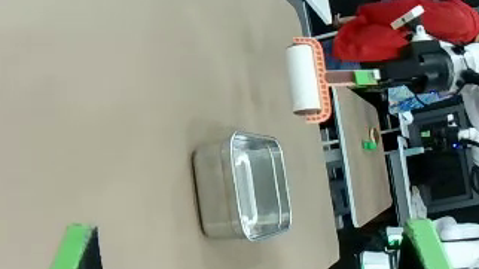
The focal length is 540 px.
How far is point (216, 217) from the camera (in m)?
0.590
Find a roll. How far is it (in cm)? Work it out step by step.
Pixel: (302, 78)
Opposite edges: (298, 45), (307, 113)
Apparent span = √((307 - 298)² + (113 - 45)²) = 69 px
Actual span ≈ 10.2 cm
Depth = focal length × actual span / apparent span = 540 × 10.2 / 69 = 79.8 cm
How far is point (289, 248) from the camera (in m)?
0.856
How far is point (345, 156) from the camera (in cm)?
208.6
